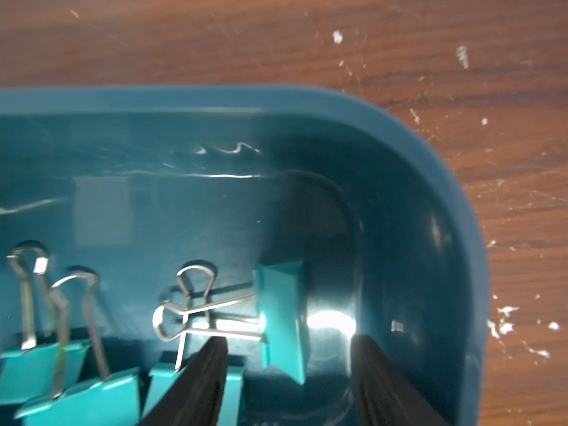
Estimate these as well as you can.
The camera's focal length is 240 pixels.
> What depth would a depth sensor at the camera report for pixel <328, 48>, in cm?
11.8cm
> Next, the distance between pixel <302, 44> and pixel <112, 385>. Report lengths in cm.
19.1cm
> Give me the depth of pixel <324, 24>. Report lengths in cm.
11.7cm
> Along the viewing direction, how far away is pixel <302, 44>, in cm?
11.8cm
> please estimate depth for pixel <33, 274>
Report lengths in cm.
13.2cm
